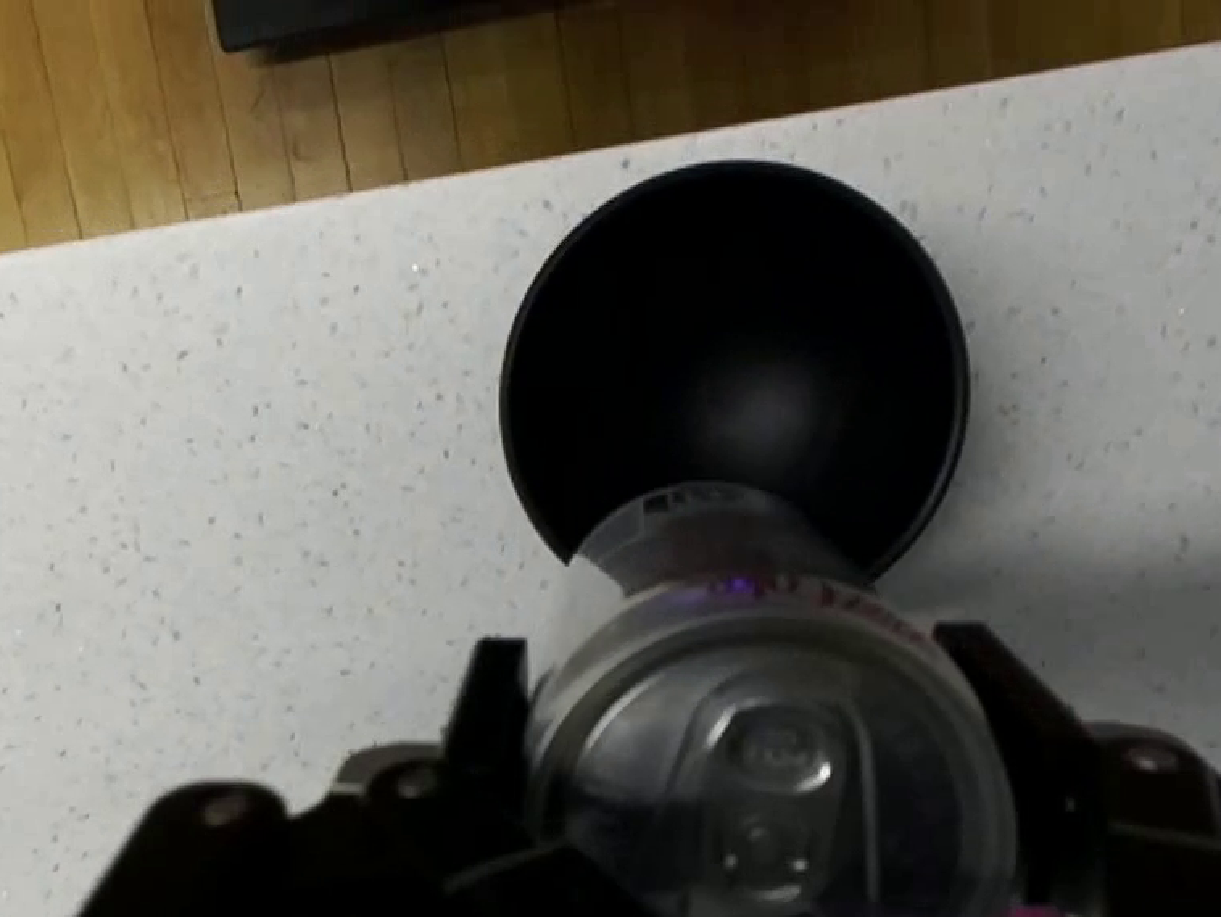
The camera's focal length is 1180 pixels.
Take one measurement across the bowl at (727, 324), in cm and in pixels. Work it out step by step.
Actual span ~ 12.2 cm
Opposite edges: (504, 351), (967, 377)
Apparent span = sqrt((967 - 504)**2 + (377 - 351)**2) = 464 px
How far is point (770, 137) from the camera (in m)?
0.359
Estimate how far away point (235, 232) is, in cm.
37.2
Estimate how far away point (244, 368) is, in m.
0.379
